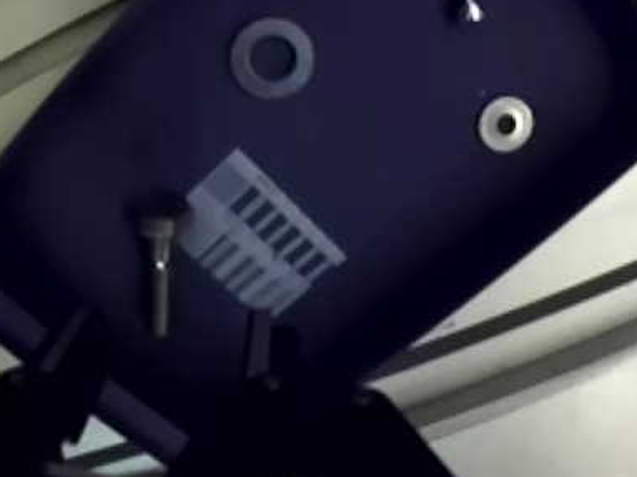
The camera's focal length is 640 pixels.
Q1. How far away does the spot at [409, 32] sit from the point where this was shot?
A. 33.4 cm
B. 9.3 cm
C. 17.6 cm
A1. C

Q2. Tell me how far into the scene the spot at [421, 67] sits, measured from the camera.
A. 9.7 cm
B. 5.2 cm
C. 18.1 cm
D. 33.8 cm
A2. C

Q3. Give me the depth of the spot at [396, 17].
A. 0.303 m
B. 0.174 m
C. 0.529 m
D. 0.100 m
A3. B

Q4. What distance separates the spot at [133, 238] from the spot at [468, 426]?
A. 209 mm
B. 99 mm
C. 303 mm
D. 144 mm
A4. D

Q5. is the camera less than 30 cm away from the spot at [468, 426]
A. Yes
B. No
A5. A

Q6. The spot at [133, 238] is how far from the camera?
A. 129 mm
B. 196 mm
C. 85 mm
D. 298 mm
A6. B

